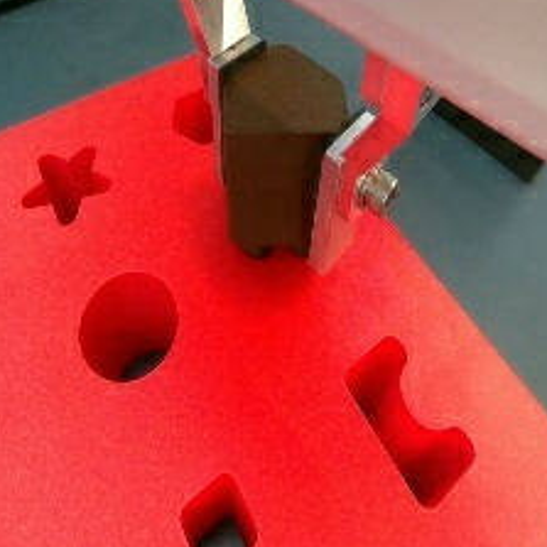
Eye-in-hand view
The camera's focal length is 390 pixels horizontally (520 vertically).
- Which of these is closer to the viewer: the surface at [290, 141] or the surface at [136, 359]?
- It looks like the surface at [290, 141] is nearer.
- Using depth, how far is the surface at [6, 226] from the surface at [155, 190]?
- Approximately 6 cm.
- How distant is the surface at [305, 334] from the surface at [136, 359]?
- approx 8 cm
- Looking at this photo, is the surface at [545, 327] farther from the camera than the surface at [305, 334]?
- Yes.
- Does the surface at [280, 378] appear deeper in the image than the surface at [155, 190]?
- No.
